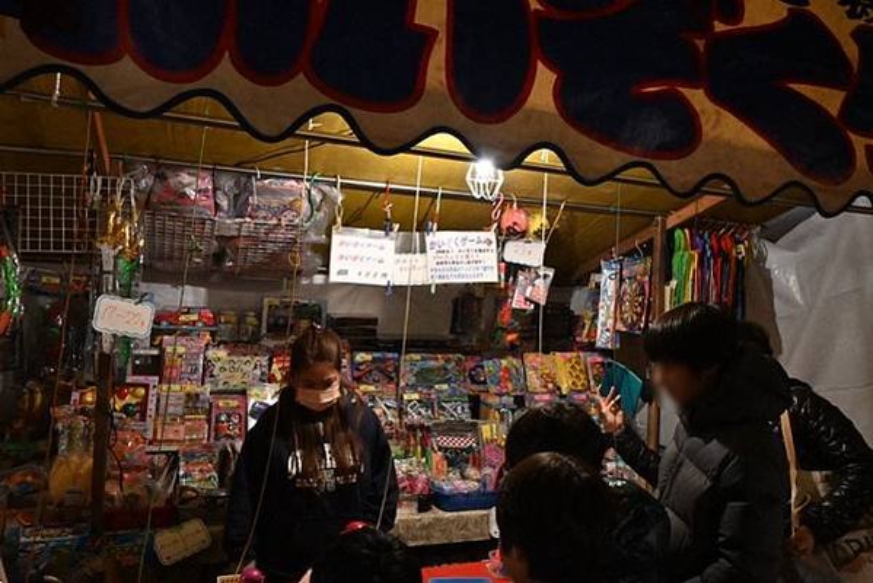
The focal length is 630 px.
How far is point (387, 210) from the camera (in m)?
3.203
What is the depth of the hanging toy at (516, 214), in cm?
347.3
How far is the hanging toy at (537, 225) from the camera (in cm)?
359.0
